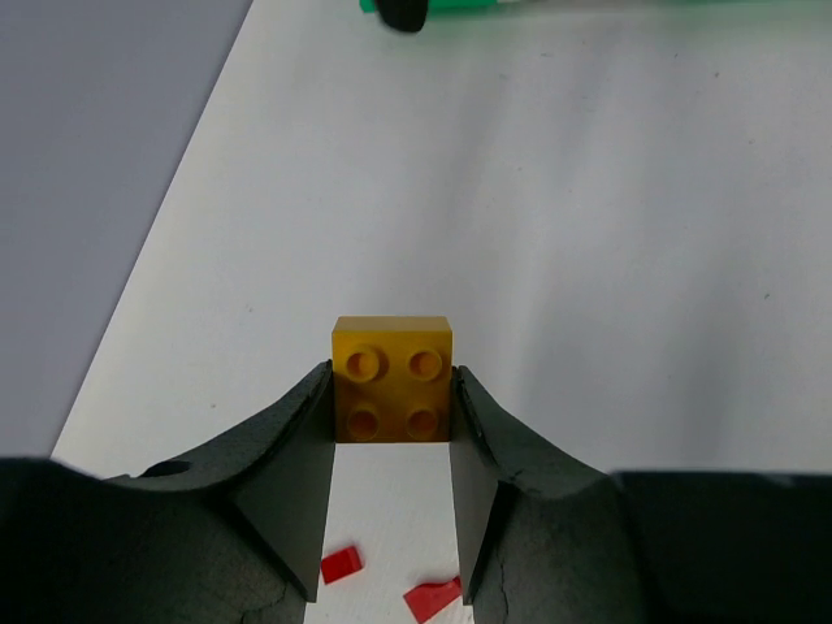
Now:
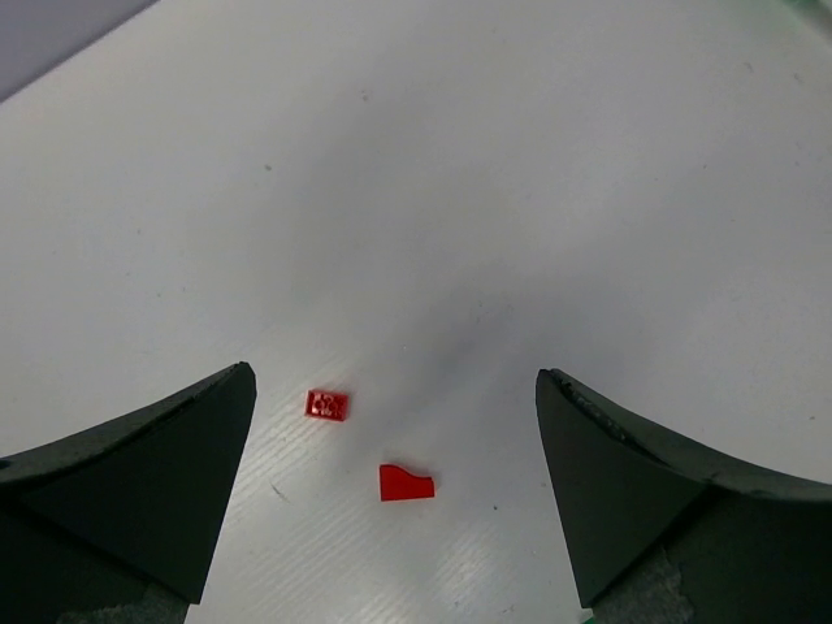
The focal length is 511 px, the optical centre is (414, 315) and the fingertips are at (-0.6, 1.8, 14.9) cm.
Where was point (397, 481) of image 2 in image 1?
[428, 599]
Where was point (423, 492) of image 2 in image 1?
[453, 594]
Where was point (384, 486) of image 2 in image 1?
[416, 612]
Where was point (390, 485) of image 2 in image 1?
[423, 607]
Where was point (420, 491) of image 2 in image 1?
[451, 595]
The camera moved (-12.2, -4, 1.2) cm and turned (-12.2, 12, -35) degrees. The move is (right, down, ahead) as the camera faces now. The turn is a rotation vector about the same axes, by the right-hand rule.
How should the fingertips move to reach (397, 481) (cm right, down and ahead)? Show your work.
Same point in image 1: (428, 599)
Lens distortion: small
With the camera's turn undone = (428, 599) rotated by (12.2, -12, 35) degrees = (200, 413)
Disparity in x = 200 − 397 = -197 px
Pixels from centre = 200 − 414 = -214 px
Depth = (focal length × move right − pixels from centre × move ahead) ÷ disparity = (511 × (-12.2) − (-214) × 1.2) ÷ (-197) = (-6234.2 − (-256.8)) ÷ (-197) = -5977.4 ÷ (-197) = 30.3 cm
Right of the camera = (x − centre x) × depth ÷ focal length = (397 − 414) × 30.3 ÷ 511 = -1.0 cm
Down from the camera = (y − centre y) × depth ÷ focal length = (481 − 315) × 30.3 ÷ 511 = 9.8 cm
From the fingertips = (right, down, depth) − fingertips = (-1.0, 9.8, 30.3) − (-0.6, 1.8, 14.9) = (-0.4, 8.0, 15.4) cm
Would the fingertips close on that exact spot? no
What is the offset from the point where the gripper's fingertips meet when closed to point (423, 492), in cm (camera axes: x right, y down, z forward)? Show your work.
Same point in image 1: (453, 594)
Lens distortion: small
With the camera's turn undone = (453, 594) rotated by (12.2, -12, 35) degrees = (224, 422)
Disparity in x = 224 − 423 = -199 px
Pixels from centre = 224 − 414 = -190 px
Depth = (focal length × move right − pixels from centre × move ahead) ÷ disparity = (511 × (-12.2) − (-190) × 1.2) ÷ (-199) = (-6234.2 − (-228)) ÷ (-199) = -6006.2 ÷ (-199) = 30.2 cm
Right of the camera = (x − centre x) × depth ÷ focal length = (423 − 414) × 30.2 ÷ 511 = 0.5 cm
Down from the camera = (y − centre y) × depth ÷ focal length = (492 − 315) × 30.2 ÷ 511 = 10.5 cm
From the fingertips = (right, down, depth) − fingertips = (0.5, 10.5, 30.2) − (-0.6, 1.8, 14.9) = (1.1, 8.7, 15.3) cm
Would the fingertips close on that exact spot? no
